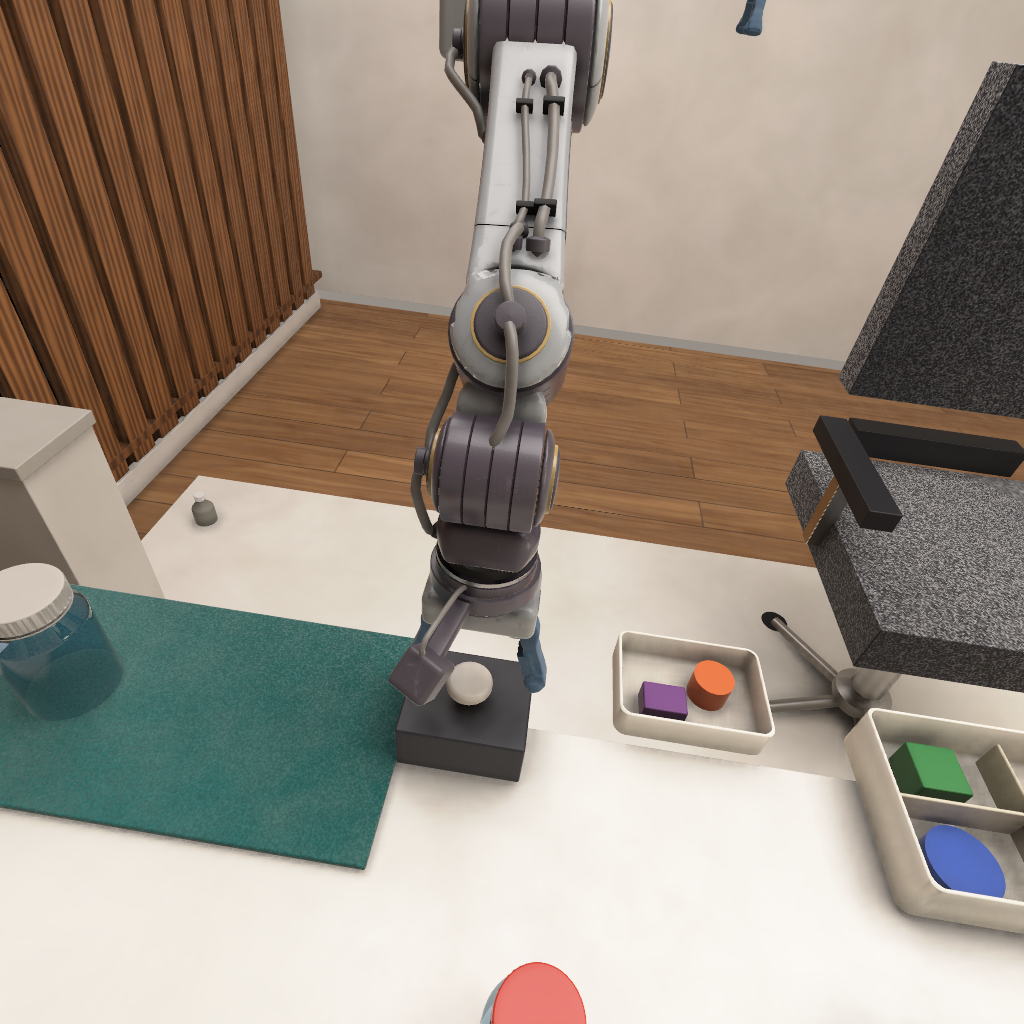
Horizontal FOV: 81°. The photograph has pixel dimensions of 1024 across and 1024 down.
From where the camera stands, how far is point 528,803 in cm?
46.9

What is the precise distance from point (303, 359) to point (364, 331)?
0.371 metres

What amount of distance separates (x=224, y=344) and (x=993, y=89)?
2139 millimetres

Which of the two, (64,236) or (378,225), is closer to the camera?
(64,236)

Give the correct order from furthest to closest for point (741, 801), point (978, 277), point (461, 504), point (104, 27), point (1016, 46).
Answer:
point (1016, 46) > point (104, 27) > point (978, 277) > point (741, 801) > point (461, 504)

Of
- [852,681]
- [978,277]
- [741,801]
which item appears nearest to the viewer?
[741,801]

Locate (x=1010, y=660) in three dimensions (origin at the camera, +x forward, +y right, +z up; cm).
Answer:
(89.0, 73.8, -22.0)

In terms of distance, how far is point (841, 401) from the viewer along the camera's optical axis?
8.708ft

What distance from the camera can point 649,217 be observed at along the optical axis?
267.7 cm

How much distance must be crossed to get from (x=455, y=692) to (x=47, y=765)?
12.27 inches

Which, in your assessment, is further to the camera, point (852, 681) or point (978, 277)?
point (852, 681)

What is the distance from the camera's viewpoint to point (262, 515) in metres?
1.694

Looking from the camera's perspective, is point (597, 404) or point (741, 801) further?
point (597, 404)

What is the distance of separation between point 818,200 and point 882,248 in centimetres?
37.5

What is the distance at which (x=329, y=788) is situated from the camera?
1.504 ft

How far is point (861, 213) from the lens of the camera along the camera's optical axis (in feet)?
8.421

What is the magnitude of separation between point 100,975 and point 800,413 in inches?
106.74

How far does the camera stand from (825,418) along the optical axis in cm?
110.0

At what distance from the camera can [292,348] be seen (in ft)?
8.432

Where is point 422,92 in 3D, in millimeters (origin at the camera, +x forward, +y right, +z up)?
(2483, -370, 1733)

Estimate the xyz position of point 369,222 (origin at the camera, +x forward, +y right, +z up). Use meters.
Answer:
(2.837, -0.673, 1.366)

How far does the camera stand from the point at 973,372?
1070 mm

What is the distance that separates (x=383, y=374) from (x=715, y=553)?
1499mm
